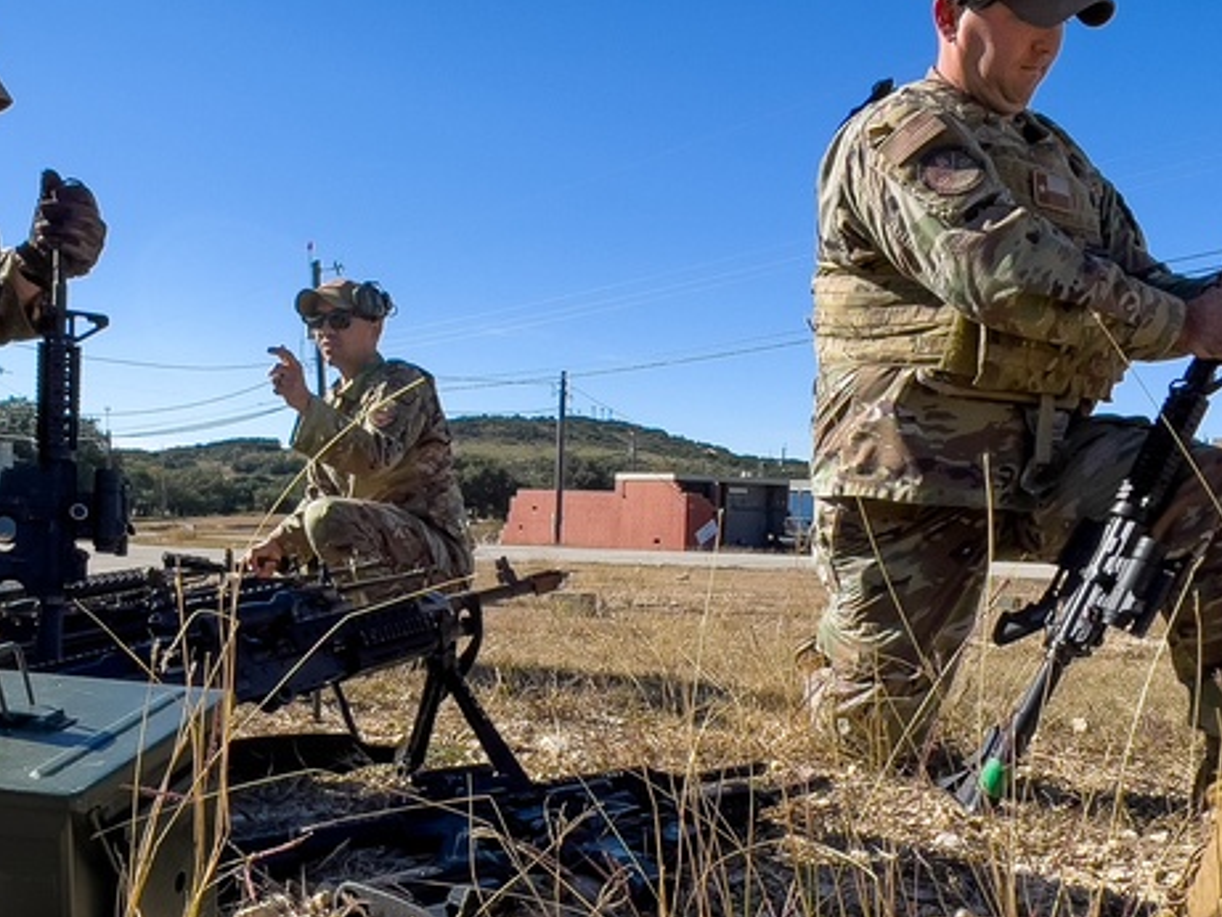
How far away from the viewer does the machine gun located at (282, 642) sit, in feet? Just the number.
6.2
